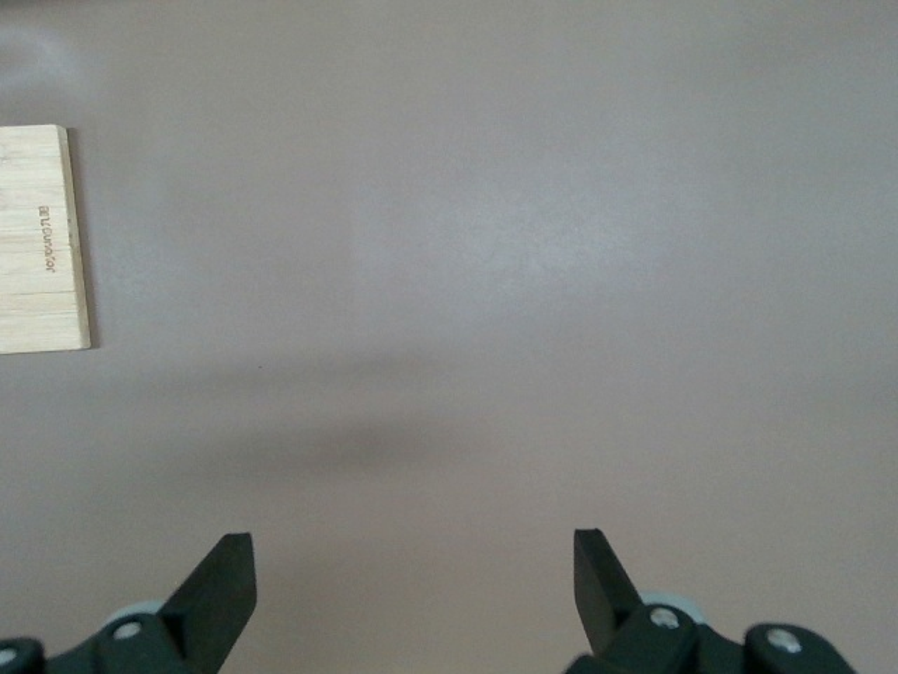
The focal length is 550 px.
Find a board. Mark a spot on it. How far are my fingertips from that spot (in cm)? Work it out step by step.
Where the fingertips would meet: at (416, 537), depth ≈ 16.4 cm
Board: at (42, 277), depth ≈ 57.0 cm
Forward = object depth − fingertip depth = 57.0 − 16.4 = 40.6 cm
Right of the fingertips ≈ -42.4 cm
Down from the fingertips ≈ -12.5 cm
Total distance = √(forward² + right² + down²) = √(40.6² + (-42.4)² + (-12.5)²) = 60.0 cm
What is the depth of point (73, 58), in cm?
56.6
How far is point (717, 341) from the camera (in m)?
0.596
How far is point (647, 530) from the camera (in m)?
0.617
